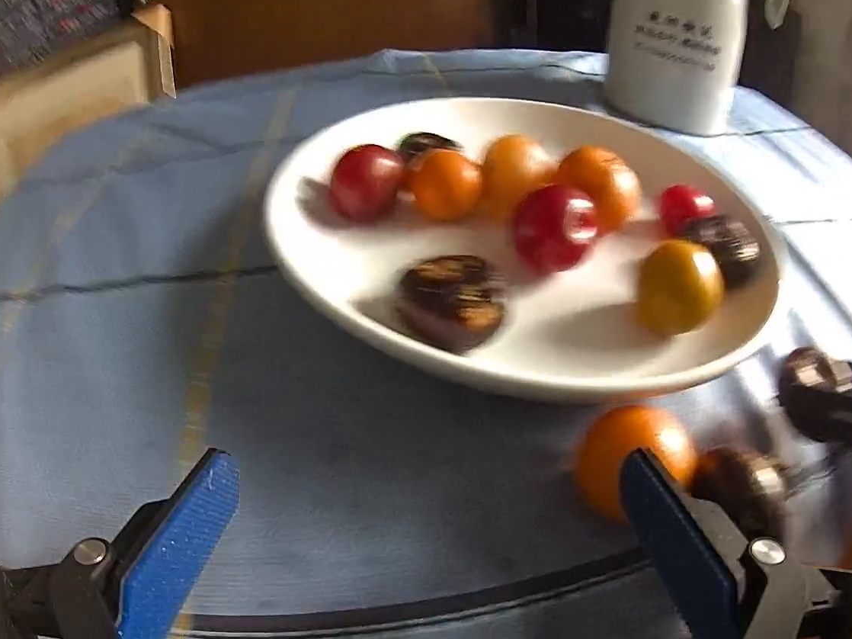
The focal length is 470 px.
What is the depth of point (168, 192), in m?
0.292
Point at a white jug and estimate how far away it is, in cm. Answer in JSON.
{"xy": [678, 23], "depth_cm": 31.1}
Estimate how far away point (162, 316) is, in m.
0.203
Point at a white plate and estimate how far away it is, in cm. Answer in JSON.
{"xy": [568, 339], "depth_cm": 18.0}
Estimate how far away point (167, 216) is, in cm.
26.7
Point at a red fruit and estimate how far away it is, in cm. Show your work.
Position in the image: (555, 229)
Endpoints: (546, 186), (564, 269)
Size in pixels = sqrt((564 - 546)**2 + (269 - 186)**2) = 85 px
Actual size ~ 3.6 cm
Depth = focal length * actual size / size in pixels = 470 * 3.6 / 85 = 19.9 cm
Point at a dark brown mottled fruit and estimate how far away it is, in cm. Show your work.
Position in the image: (450, 298)
Endpoints: (399, 282), (503, 317)
Size in pixels = sqrt((503 - 399)**2 + (317 - 282)**2) = 110 px
Actual size ~ 4.0 cm
Depth = focal length * actual size / size in pixels = 470 * 4.0 / 110 = 17.1 cm
